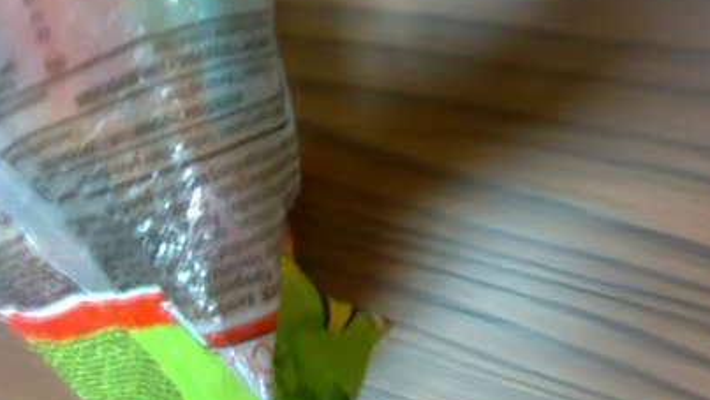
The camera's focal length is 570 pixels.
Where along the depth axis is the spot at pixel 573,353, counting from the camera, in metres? 0.122 metres
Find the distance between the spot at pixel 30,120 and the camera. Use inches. 3.1 inches
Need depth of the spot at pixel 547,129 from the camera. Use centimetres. 10.2 centimetres
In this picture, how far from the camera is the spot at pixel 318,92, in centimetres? 11.2 centimetres
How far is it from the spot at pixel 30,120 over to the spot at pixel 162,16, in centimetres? 2.4 centimetres
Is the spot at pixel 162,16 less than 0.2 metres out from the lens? yes
